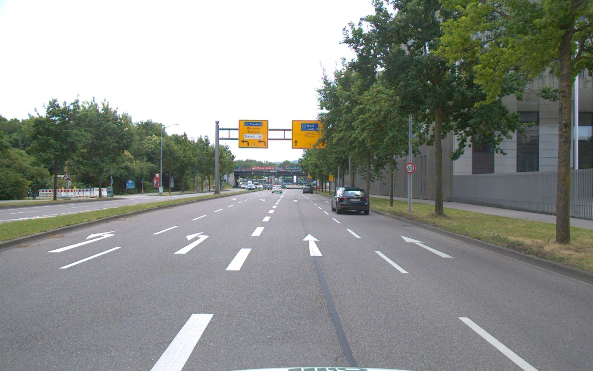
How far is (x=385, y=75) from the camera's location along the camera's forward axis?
21.6m

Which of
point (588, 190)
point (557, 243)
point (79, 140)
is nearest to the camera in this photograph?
point (557, 243)

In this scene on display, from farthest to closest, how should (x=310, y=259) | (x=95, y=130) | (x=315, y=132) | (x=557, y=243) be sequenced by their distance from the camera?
(x=315, y=132), (x=95, y=130), (x=557, y=243), (x=310, y=259)

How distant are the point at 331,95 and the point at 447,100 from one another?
28986mm

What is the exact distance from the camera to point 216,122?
54581 mm

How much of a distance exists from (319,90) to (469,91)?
1251 inches

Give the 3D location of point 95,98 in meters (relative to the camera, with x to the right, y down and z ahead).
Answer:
(-21.60, -8.39, 52.39)

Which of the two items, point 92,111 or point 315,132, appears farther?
point 315,132

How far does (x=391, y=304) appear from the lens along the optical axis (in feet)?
21.0

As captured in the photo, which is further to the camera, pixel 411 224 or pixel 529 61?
pixel 411 224

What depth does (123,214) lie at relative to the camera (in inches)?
801

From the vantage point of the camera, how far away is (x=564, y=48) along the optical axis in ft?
39.2

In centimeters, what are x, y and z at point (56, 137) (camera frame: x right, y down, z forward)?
(-2053, -360, 4178)

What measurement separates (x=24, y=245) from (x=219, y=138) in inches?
1742

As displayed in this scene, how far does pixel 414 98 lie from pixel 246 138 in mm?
33232

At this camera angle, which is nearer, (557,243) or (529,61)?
(557,243)

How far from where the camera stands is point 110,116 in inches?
1961

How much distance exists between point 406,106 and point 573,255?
1509cm

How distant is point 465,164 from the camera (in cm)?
4079

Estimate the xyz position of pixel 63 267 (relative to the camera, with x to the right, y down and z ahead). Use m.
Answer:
(-4.15, 1.42, 8.70)

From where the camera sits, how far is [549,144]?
4094 cm

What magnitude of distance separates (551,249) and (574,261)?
1644 mm

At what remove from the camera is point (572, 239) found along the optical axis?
13.7 metres
